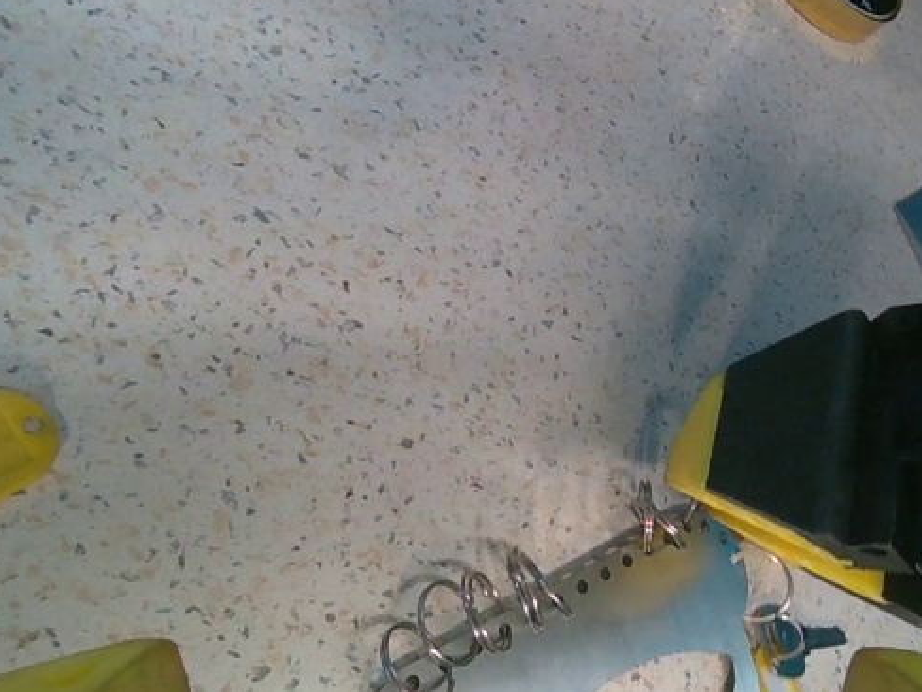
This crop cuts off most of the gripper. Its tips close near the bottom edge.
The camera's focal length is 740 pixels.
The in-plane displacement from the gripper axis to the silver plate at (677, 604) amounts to 0.054 m to the right and 0.094 m down.
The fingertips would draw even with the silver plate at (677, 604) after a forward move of 0.122 m.
